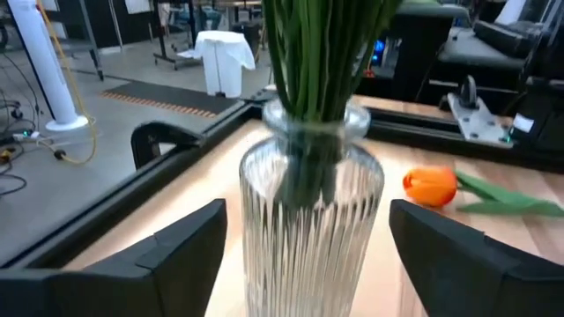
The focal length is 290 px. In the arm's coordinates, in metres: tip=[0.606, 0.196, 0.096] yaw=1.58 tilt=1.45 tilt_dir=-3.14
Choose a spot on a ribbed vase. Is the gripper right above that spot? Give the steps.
Ribbed vase: at (310, 219)
Where the gripper would land: below the image
Gap right in the image ≈ -0.002 m
Gap up in the image ≈ -0.016 m, after correcting for the viewing angle (in raw pixels, the point is above the landing spot)
Image right, in the arm's axes = (cos(yaw), sin(yaw)) = (cos(1.58), sin(1.58)) = (-0.009, 1.000)
Image up, in the arm's axes = (-sin(yaw), cos(yaw)) = (-1.000, -0.009)
Move = gap right × image right + gap up × image up = -0.002 × (-0.009, 1.000) + (-0.016) × (-1.000, -0.009) = (0.016, -0.002) m
Goal = tip + move = (0.606, 0.196) + (0.016, -0.002) = (0.622, 0.194) m
Length of the move = √(0.016² + (-0.002)²) = 0.016 m
Lined up (within 0.02 m)? 0.016 < 0.02, so yes
